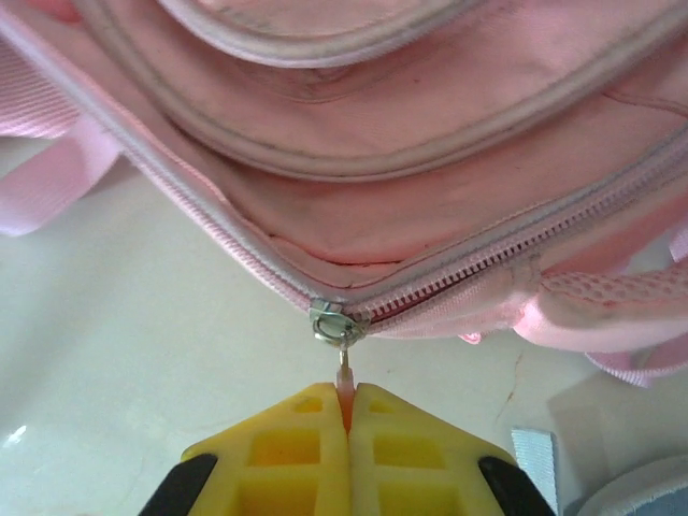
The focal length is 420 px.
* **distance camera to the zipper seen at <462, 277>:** 99 millimetres.
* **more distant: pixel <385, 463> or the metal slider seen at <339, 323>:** The metal slider seen at <339, 323>.
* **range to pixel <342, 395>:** 86 millimetres.
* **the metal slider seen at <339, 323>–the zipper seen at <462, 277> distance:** 31 millimetres.
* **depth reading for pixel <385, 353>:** 184 millimetres.
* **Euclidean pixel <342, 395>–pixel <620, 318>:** 66 millimetres.
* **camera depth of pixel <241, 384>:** 189 millimetres.
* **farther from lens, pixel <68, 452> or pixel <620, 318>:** Pixel <68, 452>.
